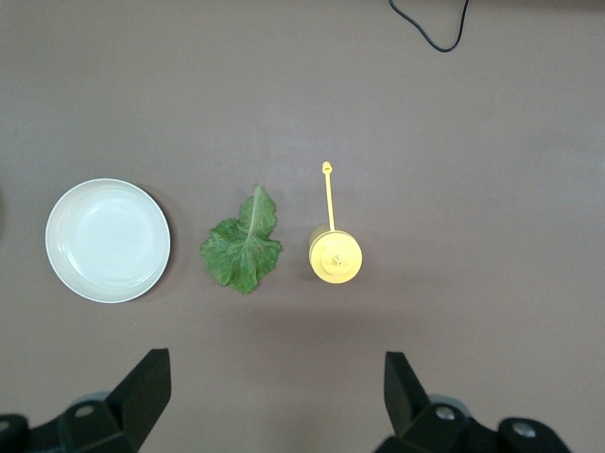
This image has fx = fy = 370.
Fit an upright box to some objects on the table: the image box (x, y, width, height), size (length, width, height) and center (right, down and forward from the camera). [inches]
1. green lettuce leaf: [199, 185, 83, 109]; [6.0, 4.4, 0.8]; [-3.4, 1.1, 23.2] in
2. white plate: [45, 178, 125, 125]; [7.6, 7.5, 0.8]; [-12.2, 0.9, 23.2] in

